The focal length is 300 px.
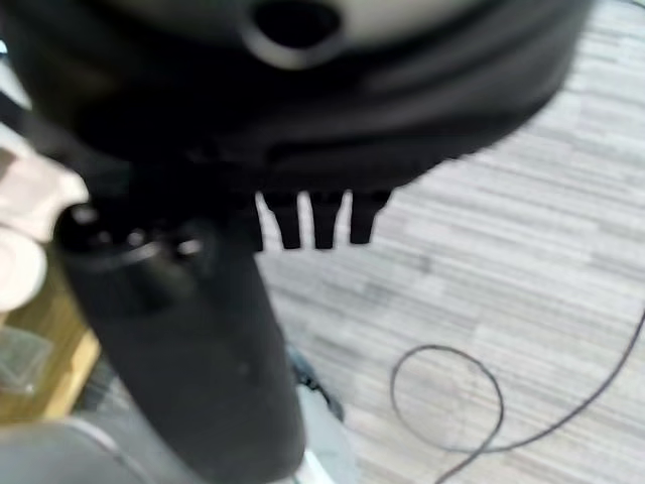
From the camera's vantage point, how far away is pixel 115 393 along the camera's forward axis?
543mm

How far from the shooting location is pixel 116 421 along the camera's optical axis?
0.324 ft

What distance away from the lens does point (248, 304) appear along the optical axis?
0.068 meters

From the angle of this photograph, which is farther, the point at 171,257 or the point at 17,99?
the point at 17,99

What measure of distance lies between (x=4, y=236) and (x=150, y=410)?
0.421 m

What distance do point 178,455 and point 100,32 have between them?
9.0 centimetres

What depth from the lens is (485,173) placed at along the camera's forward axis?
1.909 feet

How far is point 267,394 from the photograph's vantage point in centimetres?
7.6

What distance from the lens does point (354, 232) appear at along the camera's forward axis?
133 mm

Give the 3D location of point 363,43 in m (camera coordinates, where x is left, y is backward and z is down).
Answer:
(-0.006, -0.044, -0.030)

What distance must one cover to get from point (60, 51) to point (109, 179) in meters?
0.024

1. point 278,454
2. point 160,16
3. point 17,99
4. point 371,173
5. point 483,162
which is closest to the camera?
point 160,16

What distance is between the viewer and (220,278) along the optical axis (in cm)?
6.1

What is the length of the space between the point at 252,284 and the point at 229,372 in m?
0.020

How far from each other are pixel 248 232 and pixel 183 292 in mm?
24

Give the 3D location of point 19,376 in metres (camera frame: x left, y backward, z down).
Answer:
(0.473, -0.461, 0.196)

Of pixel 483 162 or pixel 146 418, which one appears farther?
pixel 483 162

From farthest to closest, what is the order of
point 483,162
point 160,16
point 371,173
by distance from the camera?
point 483,162
point 371,173
point 160,16

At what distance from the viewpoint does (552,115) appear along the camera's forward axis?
595mm

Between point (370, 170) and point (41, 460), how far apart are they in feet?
0.372

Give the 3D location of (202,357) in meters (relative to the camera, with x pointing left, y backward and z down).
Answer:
(0.025, -0.063, 0.022)

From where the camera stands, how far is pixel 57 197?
1.134 ft

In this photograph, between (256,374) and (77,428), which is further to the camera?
(77,428)
